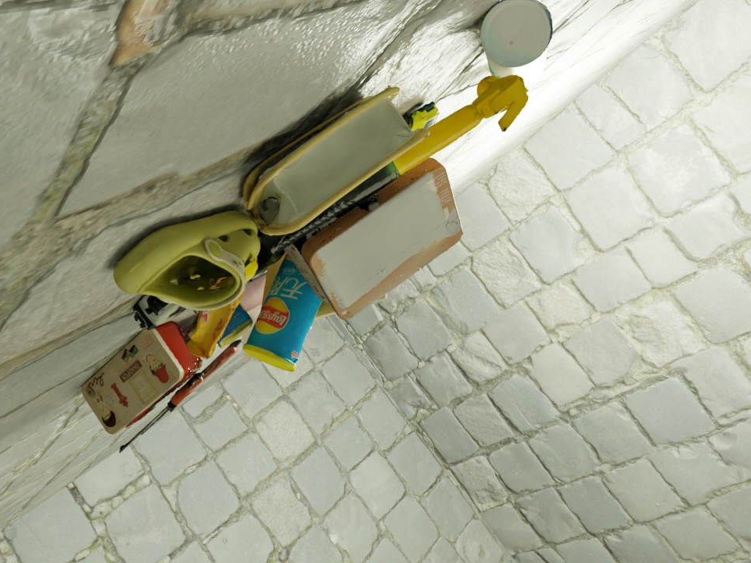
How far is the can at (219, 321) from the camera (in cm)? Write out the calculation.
Opposite edges: (187, 345), (241, 306)
Actual span ≈ 8.7 cm
Apparent span = sqrt((241 - 187)^2 + (345 - 306)^2) = 67 px
Focal length ≈ 720 px
Depth = focal length * actual span / apparent span = 720 * 8.7 / 67 = 93.5 cm
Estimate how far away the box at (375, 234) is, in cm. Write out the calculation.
Opposite edges: (312, 288), (452, 194)
Actual span ≈ 19.0 cm
Apparent span = sqrt((452 - 312)^2 + (288 - 194)^2) = 169 px
Depth = focal length * actual span / apparent span = 720 * 19.0 / 169 = 80.9 cm
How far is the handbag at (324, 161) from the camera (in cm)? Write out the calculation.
Opposite edges: (243, 205), (398, 91)
Actual span ≈ 18.3 cm
Apparent span = sqrt((398 - 243)^2 + (205 - 91)^2) = 192 px
Depth = focal length * actual span / apparent span = 720 * 18.3 / 192 = 68.6 cm
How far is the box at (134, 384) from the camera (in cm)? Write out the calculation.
Opposite edges: (93, 412), (184, 338)
Actual span ≈ 16.5 cm
Apparent span = sqrt((184 - 93)^2 + (412 - 338)^2) = 117 px
Depth = focal length * actual span / apparent span = 720 * 16.5 / 117 = 101.5 cm
